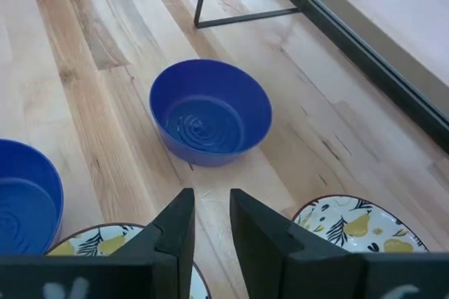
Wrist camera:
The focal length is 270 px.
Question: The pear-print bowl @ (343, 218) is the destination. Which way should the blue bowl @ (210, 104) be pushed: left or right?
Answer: Right.

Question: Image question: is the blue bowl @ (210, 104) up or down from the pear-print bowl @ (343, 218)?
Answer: Up.

